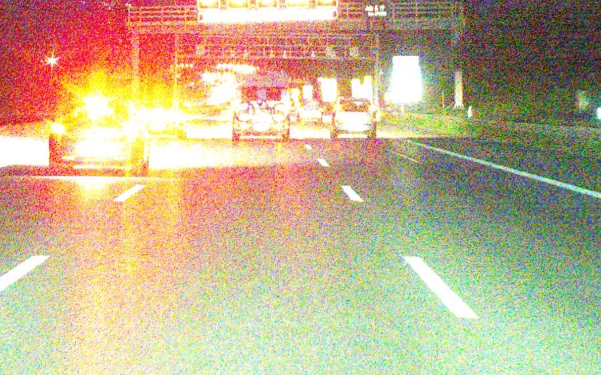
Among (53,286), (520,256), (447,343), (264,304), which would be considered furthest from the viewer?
(520,256)

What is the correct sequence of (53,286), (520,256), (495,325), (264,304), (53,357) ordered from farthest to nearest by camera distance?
(520,256) > (53,286) > (264,304) > (495,325) > (53,357)

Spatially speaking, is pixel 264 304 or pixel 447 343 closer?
pixel 447 343

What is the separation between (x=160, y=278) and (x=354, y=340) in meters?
4.93

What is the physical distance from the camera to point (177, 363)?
13.1 meters

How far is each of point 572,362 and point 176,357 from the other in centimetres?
230

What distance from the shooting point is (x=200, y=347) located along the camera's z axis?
13985 mm

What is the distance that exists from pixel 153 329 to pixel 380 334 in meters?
1.49

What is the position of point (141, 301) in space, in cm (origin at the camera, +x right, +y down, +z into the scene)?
(-117, 82, 1696)

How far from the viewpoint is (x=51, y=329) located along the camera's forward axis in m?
14.9

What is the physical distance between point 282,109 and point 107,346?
2575 inches

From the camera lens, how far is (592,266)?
2081 centimetres

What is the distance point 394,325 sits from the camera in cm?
1529

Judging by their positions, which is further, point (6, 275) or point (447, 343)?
point (6, 275)

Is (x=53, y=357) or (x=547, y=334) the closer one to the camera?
(x=53, y=357)

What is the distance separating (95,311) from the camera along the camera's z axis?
637 inches

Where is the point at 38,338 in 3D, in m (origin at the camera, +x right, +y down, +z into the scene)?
(-1.61, 0.93, 14.34)

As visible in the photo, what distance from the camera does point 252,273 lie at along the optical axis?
19.5m

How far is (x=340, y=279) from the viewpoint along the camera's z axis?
63.4 ft

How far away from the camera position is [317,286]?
60.5 feet

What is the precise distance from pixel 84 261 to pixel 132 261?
17.5 inches

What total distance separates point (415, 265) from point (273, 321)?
17.0 ft

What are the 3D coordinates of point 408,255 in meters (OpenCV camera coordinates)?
(1.03, 0.64, 22.15)
